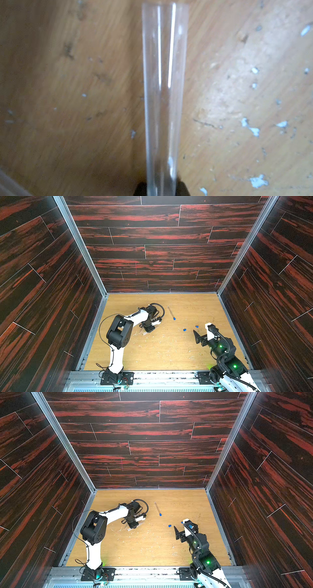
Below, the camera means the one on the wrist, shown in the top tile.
Prompt: Depth estimate for the point at (199, 180), please.
Response: 3.7 in from the camera.

Prompt: How far away from the viewer does the point at (252, 90) sit?
Response: It's about 2.9 in away.

Prompt: distance from the point at (275, 49) to the point at (199, 180)?
Response: 2.8 in

Prompt: Depth of the point at (138, 33) from the viewer?
Response: Its depth is about 2.5 in.

